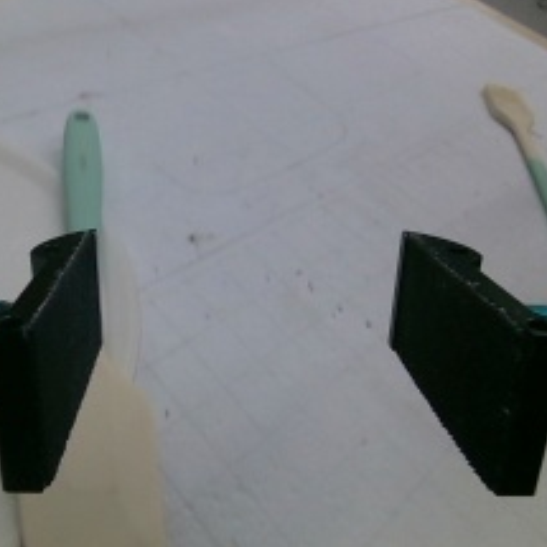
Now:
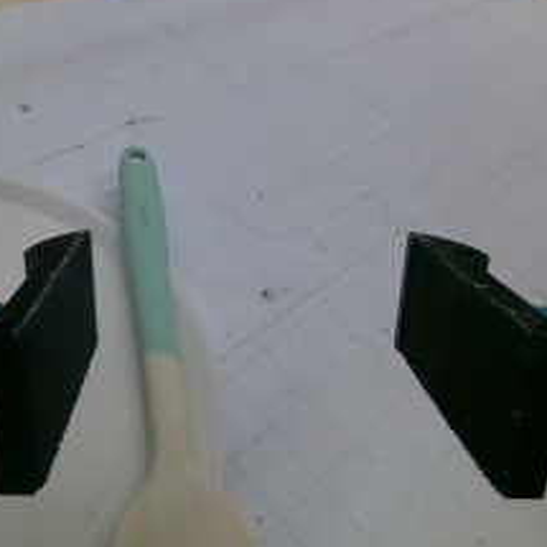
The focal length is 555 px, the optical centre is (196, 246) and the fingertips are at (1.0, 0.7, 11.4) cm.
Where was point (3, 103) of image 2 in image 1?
out of view
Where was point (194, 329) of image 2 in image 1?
[123, 264]
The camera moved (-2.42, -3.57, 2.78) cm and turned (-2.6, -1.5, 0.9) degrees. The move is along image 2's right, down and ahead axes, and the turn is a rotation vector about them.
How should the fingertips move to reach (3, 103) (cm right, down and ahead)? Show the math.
Same point in image 1: out of view, so can't triangulate
Depth: about 28.0 cm
Right of the camera = (x - centre x) * depth / focal length = (3 - 196) * 28.0 / 555 = -9.7 cm
Down from the camera = (y - centre y) * depth / focal length = (103 - 246) * 28.0 / 555 = -7.2 cm
From the fingertips = (right, down, depth) - fingertips = (-9.7, -7.2, 28.0) - (1.0, 0.7, 11.4) = (-10.7, -7.9, 16.6) cm
Between the fingers? no
